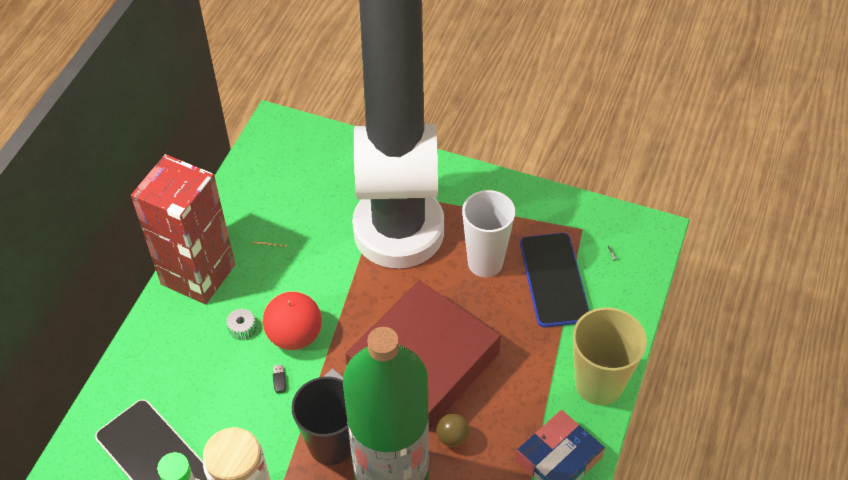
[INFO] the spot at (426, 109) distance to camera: 9.8 feet
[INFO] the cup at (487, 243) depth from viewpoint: 4.9 feet
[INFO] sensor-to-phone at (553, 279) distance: 5.1 feet
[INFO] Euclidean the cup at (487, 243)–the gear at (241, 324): 1.1 feet
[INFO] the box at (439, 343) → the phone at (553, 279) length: 0.7 feet
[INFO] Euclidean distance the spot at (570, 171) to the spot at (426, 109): 1.4 feet
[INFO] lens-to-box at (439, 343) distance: 4.7 feet
